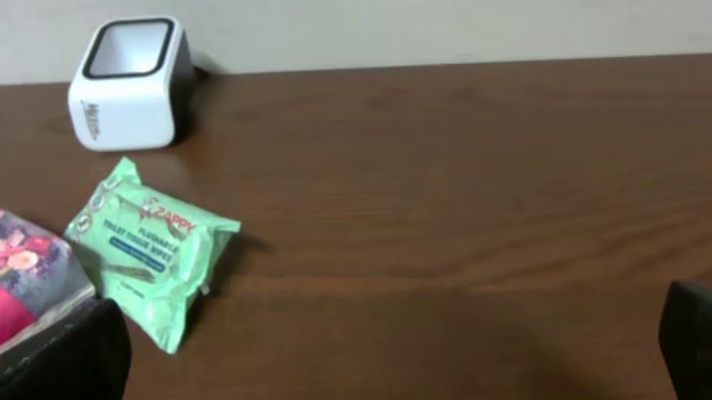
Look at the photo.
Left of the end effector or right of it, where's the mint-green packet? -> left
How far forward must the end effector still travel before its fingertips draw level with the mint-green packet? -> 7.3 inches
